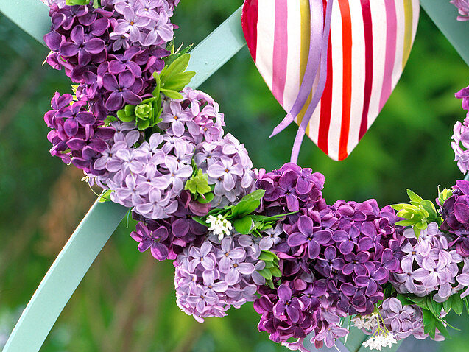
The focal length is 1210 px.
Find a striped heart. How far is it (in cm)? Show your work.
Position in the image: (349, 49)
Edge pixels: (242, 20), (403, 69)
Apparent size = sqrt((403 - 242)^2 + (69 - 20)^2) = 168 px
Real size ≈ 10.4 cm
Distance from the camera = focal length * real size / apparent size = 1210 * 10.4 / 168 = 74.9 cm
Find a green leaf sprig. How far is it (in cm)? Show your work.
Position in the image: (244, 215)
Edge pixels: (196, 216), (288, 214)
Apparent size = sqrt((288 - 196)^2 + (216 - 214)^2) = 92 px
Real size ≈ 5.2 cm
Distance from the camera = focal length * real size / apparent size = 1210 * 5.2 / 92 = 68.4 cm
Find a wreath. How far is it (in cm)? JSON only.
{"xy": [286, 202], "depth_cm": 68.9}
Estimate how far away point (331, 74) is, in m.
0.745
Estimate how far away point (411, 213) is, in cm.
70.9
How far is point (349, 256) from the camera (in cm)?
68.4
